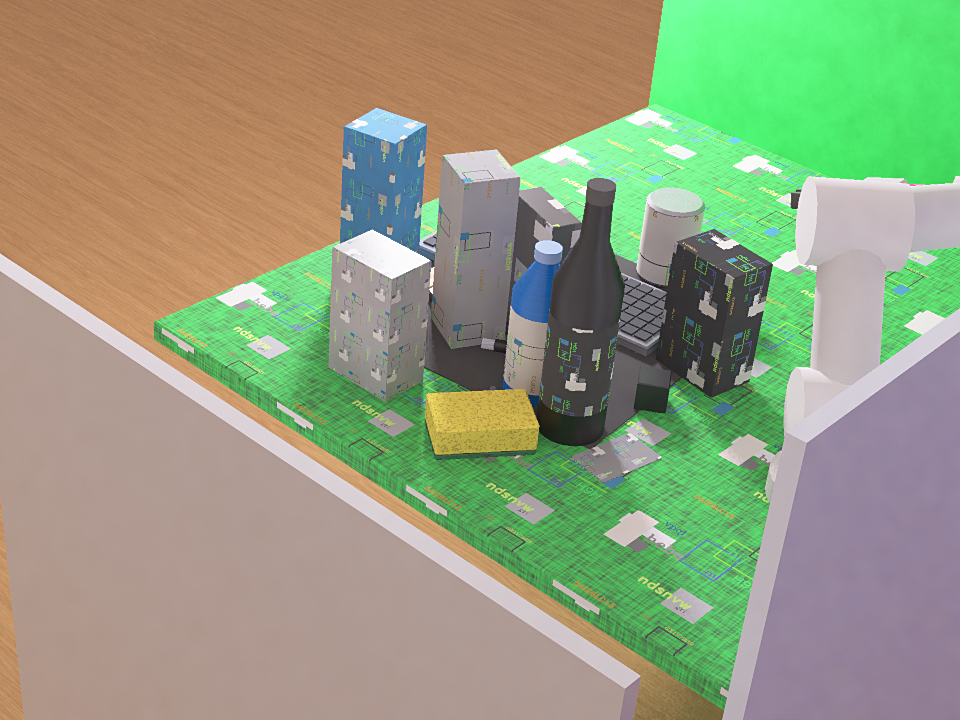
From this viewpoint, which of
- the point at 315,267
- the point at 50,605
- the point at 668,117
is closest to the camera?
the point at 50,605

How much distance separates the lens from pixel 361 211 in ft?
6.55

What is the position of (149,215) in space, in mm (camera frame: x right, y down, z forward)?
(-741, -324, 3673)

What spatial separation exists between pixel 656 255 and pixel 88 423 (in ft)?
2.50

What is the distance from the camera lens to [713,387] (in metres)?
1.88

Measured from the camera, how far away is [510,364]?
1.84m

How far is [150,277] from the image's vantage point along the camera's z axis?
3.45 metres

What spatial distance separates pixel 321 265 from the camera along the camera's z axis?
81.69 inches

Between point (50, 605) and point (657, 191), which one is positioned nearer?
point (50, 605)

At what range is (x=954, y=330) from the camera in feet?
4.84

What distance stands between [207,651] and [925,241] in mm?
861

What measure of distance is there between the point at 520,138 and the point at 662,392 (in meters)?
2.39

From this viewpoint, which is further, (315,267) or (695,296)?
(315,267)

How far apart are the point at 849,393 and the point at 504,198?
0.58m

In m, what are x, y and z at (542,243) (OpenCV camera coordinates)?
(0.068, -0.127, 1.780)

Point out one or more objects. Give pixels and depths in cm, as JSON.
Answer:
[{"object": "block", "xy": [652, 389], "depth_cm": 183.8}]

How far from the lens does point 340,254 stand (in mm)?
1790

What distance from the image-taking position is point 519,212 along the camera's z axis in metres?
1.89
